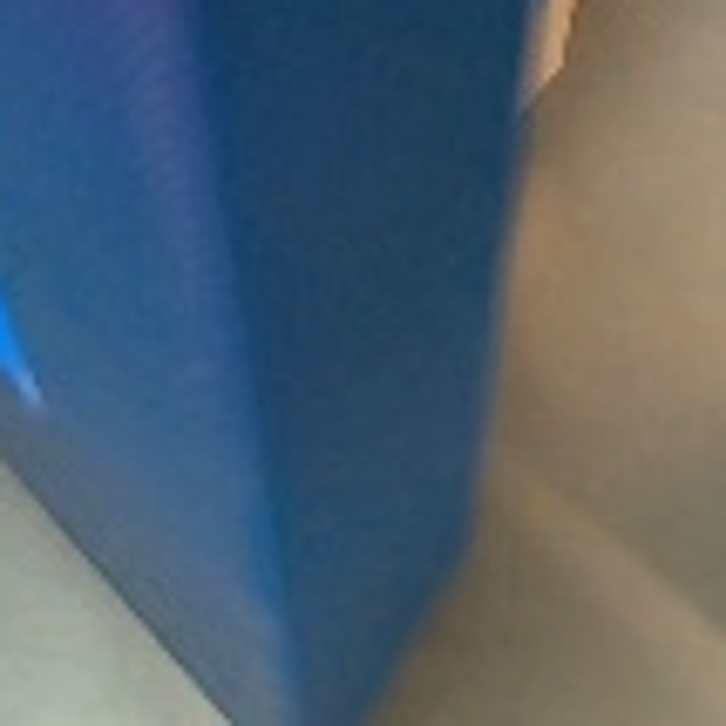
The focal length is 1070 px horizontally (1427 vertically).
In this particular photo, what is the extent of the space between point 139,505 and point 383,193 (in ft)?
0.128

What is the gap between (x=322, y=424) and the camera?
0.068m

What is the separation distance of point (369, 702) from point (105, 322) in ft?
0.203

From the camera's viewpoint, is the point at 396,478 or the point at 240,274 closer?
the point at 240,274

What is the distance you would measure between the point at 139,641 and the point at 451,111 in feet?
0.256

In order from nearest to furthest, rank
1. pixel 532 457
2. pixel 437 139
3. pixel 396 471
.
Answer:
pixel 437 139 → pixel 396 471 → pixel 532 457

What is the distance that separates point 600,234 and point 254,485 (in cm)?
9.3

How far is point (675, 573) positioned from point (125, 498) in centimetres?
6.8

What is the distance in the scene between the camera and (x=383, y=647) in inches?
4.42

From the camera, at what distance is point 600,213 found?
0.147m

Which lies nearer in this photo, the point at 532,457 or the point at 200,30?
the point at 200,30

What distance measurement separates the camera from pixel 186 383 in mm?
60

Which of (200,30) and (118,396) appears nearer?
(200,30)

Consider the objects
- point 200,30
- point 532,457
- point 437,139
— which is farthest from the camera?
point 532,457

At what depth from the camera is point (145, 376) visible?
6.5 centimetres

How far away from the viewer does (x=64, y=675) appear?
0.407 feet

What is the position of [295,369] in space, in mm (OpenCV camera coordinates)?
(-4, 0, 60)

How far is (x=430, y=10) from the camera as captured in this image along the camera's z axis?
5.4 centimetres

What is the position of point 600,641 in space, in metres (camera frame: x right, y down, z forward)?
(0.027, 0.023, 0.125)

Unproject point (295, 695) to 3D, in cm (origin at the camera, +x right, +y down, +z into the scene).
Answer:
(-0.6, 2.1, 9.2)

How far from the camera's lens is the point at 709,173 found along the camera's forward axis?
0.150 metres

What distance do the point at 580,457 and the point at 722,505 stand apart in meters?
0.017

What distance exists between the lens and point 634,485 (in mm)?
132
